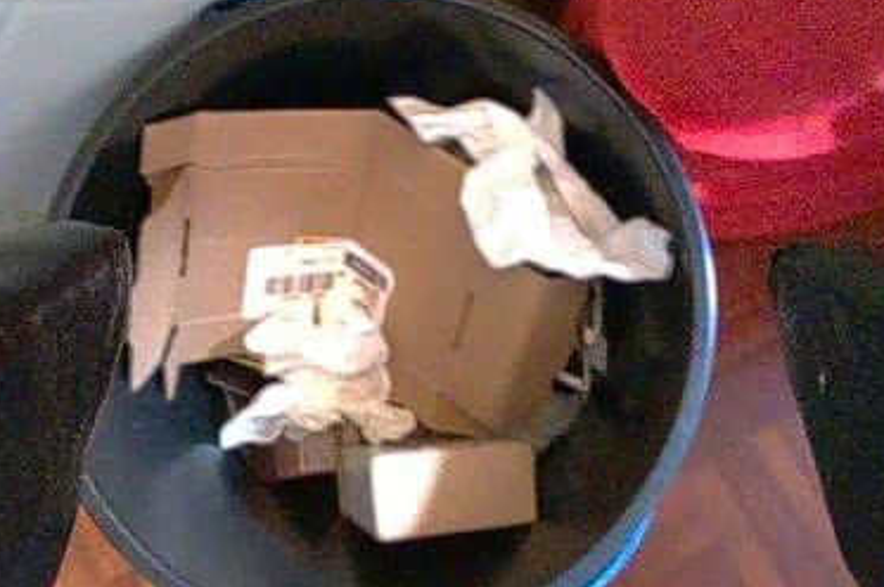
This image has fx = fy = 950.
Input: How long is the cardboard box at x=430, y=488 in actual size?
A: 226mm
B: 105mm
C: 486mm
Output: B: 105mm
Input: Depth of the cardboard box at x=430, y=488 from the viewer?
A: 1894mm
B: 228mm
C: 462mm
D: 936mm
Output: C: 462mm
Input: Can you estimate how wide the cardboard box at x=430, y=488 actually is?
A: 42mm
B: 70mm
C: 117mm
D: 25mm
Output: A: 42mm
